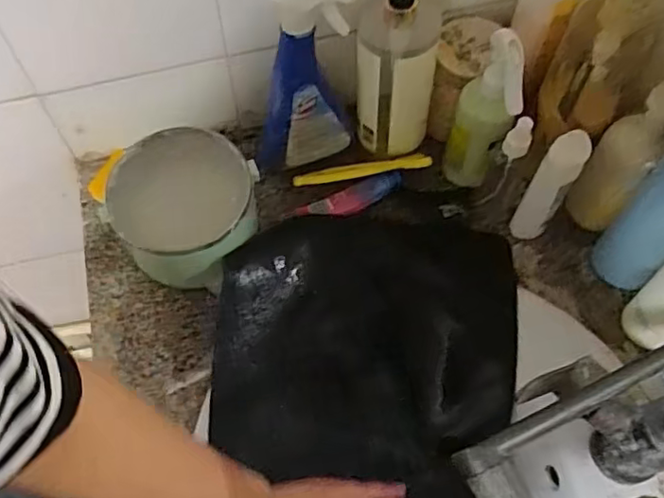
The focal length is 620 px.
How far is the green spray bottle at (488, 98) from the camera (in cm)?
60.9
